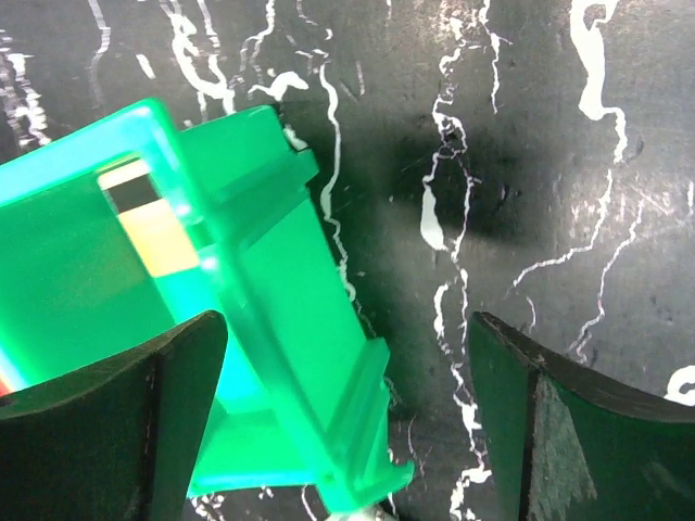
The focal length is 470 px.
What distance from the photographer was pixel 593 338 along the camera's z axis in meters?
0.186

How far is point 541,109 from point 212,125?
0.108 meters

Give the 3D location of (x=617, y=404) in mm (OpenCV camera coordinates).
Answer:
(41, 22, 69)

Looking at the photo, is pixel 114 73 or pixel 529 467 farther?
pixel 114 73

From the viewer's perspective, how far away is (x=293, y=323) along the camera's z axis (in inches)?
6.00

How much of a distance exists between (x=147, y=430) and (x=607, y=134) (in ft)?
0.524

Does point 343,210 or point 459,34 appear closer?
point 459,34

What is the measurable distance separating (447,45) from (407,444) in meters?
0.189

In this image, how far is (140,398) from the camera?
94mm

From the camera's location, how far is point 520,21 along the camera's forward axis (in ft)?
0.485

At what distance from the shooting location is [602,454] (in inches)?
2.51

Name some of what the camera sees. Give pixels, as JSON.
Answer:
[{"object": "gold card", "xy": [159, 232]}]

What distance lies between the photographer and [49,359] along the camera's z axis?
0.181 meters

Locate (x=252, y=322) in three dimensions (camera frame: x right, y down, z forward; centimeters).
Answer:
(-2.6, 1.7, 13.3)

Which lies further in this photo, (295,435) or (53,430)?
(295,435)

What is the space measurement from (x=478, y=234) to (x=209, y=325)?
4.18 inches

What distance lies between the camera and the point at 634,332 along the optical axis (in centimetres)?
18.0

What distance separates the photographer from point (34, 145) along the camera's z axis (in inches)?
9.11
